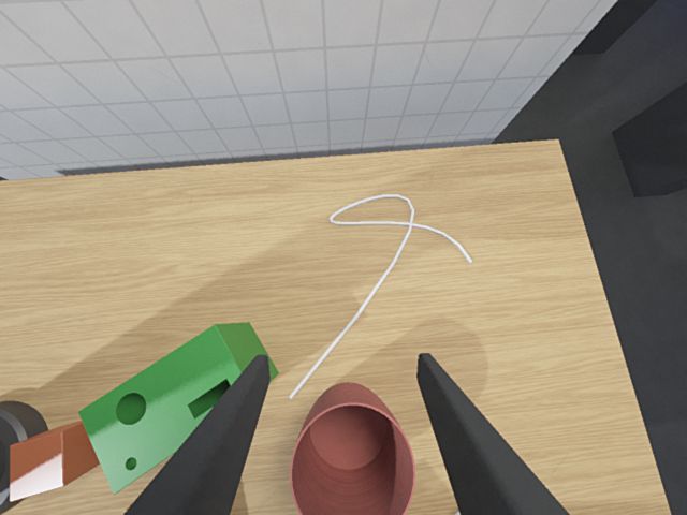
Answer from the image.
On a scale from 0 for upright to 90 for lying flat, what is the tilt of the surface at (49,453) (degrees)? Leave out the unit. 90
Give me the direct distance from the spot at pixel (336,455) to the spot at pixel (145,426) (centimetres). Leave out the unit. 15
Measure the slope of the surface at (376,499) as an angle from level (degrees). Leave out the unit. 88
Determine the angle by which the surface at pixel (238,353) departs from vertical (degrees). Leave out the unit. 0
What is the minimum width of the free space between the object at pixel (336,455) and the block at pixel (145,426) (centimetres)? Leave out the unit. 4
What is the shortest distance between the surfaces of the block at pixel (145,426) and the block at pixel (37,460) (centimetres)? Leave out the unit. 5
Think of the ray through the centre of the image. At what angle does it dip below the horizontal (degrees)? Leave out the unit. 78
